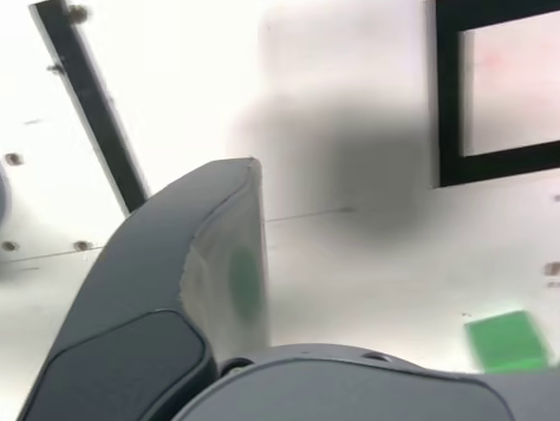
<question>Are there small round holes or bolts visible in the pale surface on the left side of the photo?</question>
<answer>Yes, several small dark round spots that look like holes or bolts are visible there.</answer>
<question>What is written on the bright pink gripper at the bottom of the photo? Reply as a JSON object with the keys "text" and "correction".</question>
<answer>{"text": null, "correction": "The gripper is dark grey, not bright pink, and no writing can be seen on it."}</answer>
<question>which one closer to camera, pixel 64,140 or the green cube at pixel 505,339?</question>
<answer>pixel 64,140</answer>
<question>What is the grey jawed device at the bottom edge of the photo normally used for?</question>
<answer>Grasping and holding objects</answer>
